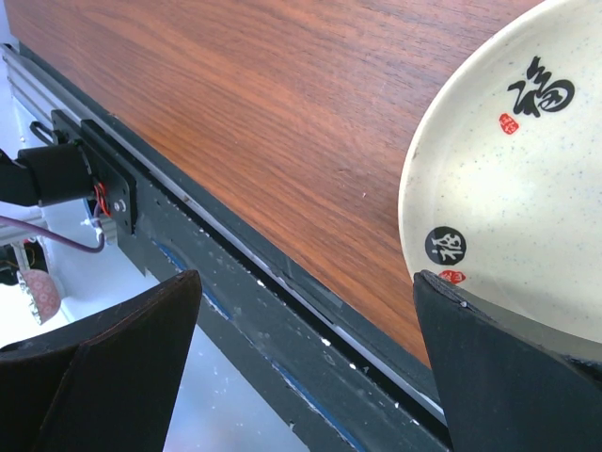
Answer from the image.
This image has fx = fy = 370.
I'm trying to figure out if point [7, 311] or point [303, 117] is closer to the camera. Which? point [303, 117]
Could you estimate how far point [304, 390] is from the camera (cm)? 27.7 centimetres
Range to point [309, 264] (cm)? 23.6 centimetres
